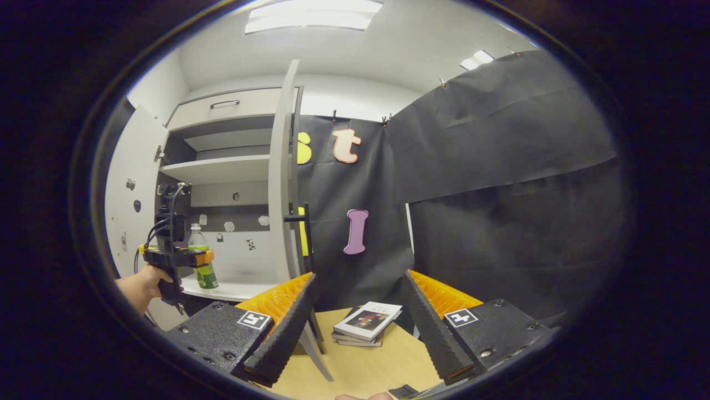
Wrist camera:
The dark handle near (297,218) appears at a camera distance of 9 inches.
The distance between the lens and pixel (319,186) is 38 inches.
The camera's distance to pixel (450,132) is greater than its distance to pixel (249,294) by 11 inches.
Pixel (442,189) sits 29 inches from the camera.
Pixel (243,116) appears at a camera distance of 17 inches.
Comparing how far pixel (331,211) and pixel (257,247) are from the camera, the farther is pixel (331,211).
